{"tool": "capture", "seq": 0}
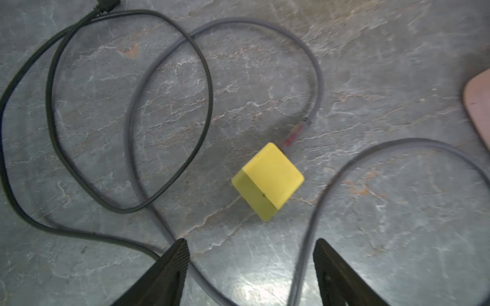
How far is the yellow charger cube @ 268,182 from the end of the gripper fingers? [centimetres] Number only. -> 4.5
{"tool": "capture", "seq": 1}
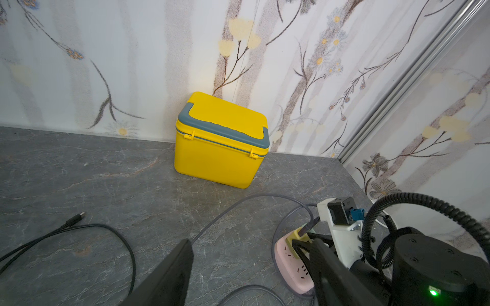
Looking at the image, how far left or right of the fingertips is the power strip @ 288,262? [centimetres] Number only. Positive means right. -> 7.9
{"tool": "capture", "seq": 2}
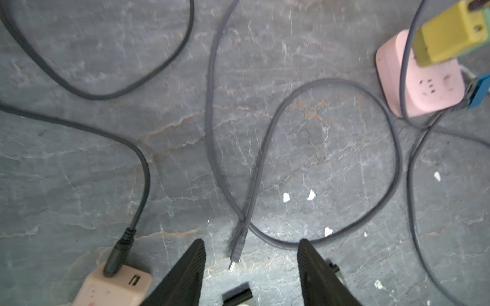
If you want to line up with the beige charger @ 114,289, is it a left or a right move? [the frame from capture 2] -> left
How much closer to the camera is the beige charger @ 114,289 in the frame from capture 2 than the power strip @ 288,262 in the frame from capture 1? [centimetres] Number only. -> 22.1
